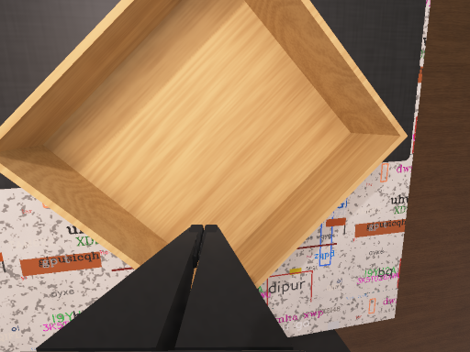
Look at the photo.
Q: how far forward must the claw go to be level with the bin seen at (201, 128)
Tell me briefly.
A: 19.0 cm.
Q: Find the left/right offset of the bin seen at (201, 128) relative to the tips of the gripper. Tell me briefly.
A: Approximately 2.2 cm left.
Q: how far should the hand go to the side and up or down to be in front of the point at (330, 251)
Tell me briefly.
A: About 16.4 cm right and 15.1 cm down.
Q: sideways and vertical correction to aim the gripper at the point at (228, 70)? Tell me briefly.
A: 1.2 cm right and 10.5 cm up.
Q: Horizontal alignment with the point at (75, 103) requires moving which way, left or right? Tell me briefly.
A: Confirmed: left.
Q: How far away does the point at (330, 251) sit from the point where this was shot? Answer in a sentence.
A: The camera is 39.8 cm from the point at (330, 251).
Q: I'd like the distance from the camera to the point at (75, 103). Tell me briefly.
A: Somewhere near 27.6 cm.
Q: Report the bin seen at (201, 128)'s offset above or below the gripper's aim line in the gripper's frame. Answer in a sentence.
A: The bin seen at (201, 128) is 3.7 cm up.
